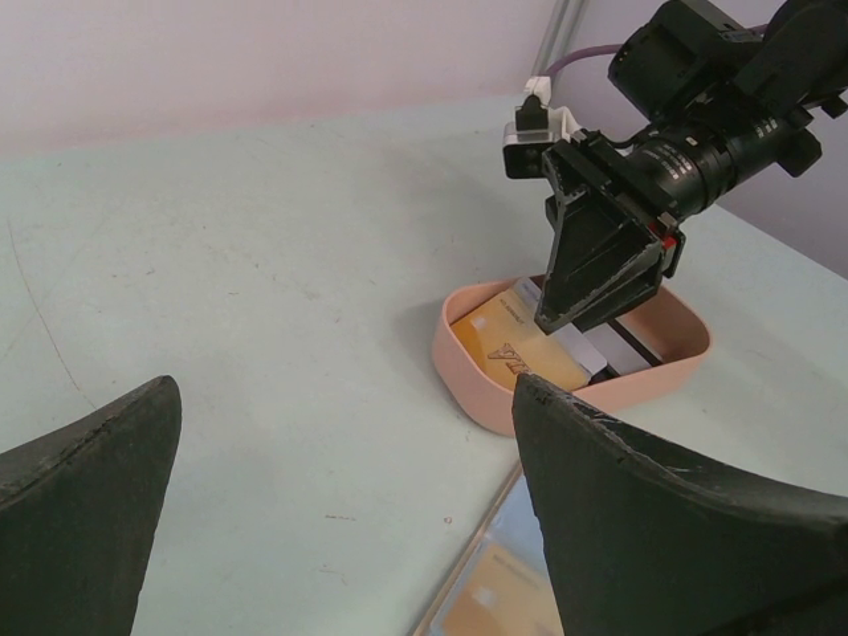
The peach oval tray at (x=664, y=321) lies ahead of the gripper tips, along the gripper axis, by 181 mm.
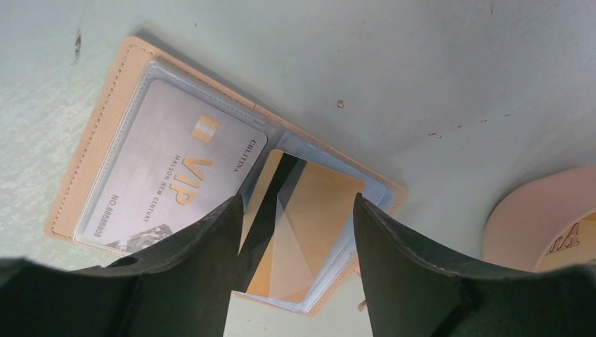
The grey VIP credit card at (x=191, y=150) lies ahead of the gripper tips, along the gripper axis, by 16 mm.
